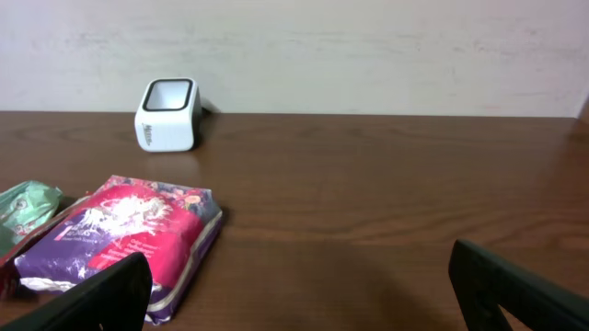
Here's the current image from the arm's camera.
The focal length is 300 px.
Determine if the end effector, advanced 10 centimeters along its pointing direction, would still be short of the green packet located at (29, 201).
Yes.
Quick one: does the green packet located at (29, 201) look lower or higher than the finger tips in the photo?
Higher.
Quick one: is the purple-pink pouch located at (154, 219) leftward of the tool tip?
Yes.
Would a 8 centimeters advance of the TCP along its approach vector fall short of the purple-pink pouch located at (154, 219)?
Yes.
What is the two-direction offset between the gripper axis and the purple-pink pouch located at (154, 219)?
12.2 centimeters left; 8.1 centimeters down.
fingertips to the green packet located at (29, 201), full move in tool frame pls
27.6 centimeters left; 9.4 centimeters down; 19.2 centimeters forward.
